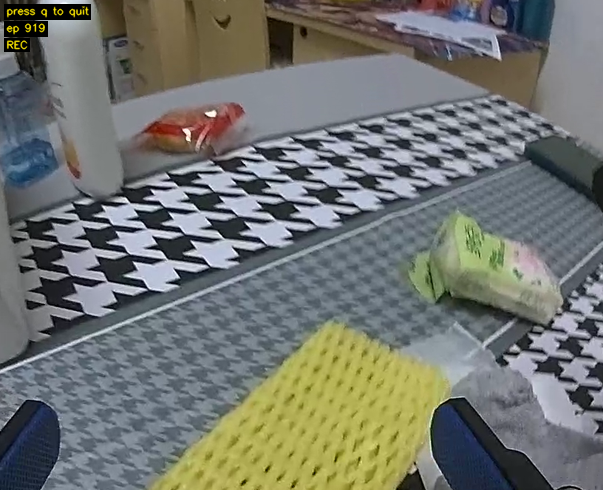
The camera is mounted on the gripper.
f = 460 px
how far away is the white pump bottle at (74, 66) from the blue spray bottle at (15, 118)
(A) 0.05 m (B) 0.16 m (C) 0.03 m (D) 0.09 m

(D) 0.09 m

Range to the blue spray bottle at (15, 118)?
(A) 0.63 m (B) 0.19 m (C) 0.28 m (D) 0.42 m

(C) 0.28 m

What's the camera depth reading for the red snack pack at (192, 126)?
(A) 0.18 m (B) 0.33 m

(B) 0.33 m

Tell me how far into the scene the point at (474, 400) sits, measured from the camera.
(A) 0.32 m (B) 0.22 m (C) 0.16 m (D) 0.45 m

(C) 0.16 m

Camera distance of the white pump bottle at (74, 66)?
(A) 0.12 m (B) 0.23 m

(B) 0.23 m

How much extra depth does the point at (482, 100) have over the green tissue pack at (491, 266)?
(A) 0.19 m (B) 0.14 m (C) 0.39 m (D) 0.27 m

(D) 0.27 m

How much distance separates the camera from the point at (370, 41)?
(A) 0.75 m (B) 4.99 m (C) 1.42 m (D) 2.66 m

(A) 0.75 m

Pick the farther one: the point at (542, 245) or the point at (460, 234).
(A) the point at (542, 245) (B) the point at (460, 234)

(A) the point at (542, 245)

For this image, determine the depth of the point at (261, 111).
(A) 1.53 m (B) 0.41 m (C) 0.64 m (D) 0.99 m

(B) 0.41 m

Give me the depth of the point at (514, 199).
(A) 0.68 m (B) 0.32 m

(B) 0.32 m

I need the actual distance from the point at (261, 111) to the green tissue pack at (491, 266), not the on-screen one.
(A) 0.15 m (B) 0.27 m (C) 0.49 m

(B) 0.27 m

